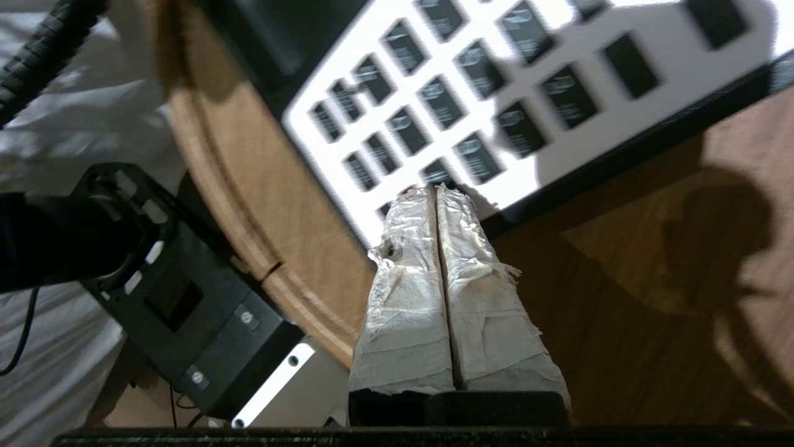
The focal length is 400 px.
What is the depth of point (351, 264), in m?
0.209
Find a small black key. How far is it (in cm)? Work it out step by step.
Location: (563, 89)
Endpoints: (555, 74), (584, 121)
Span in pixels = √((584 − 555)² + (121 − 74)²) = 55 px
Physical span ≈ 1.5 cm
Depth = focal length × physical span ÷ span in pixels = 400 × 1.5 ÷ 55 = 10.9 cm
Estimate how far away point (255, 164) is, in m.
0.216
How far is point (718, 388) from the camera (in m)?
0.152
